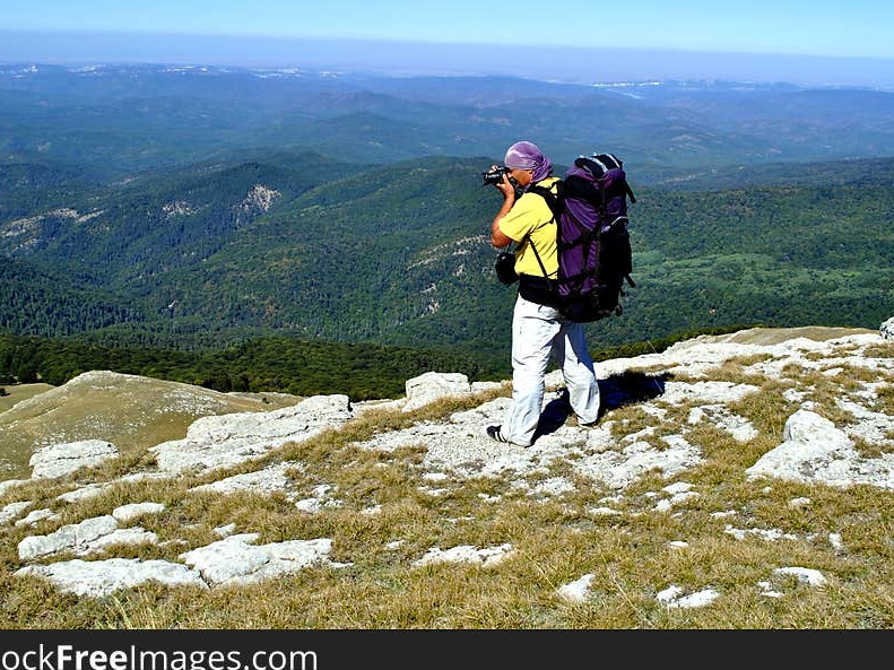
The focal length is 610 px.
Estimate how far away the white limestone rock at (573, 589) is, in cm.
617.6
